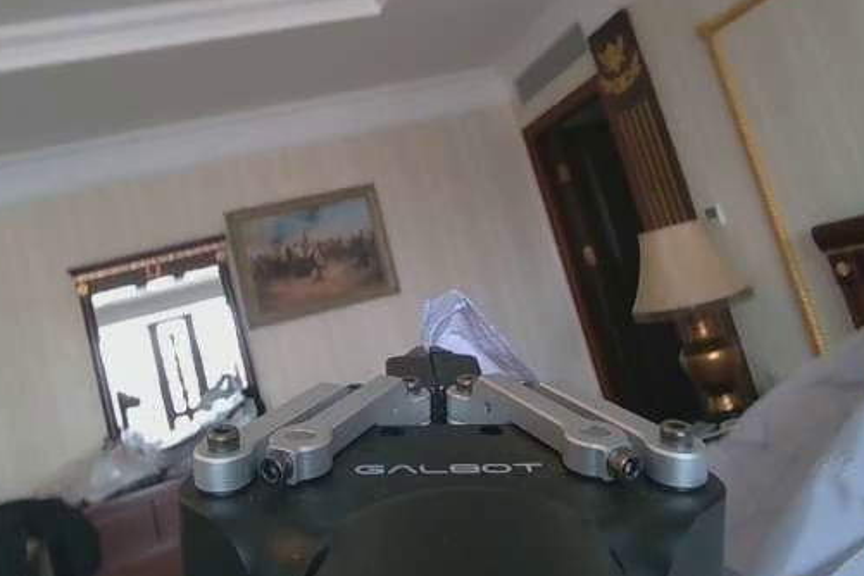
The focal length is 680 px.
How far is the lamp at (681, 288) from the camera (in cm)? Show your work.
Real size ≈ 61.7 cm
Edges: (642, 233), (741, 372)
Size in the image = √((741 - 642)² + (372 - 233)²) = 171 px
Depth = focal length × real size / size in the image = 680 × 61.7 / 171 = 245.4 cm
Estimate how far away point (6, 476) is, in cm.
303.6
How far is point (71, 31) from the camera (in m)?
2.51
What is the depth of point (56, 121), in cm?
305.2
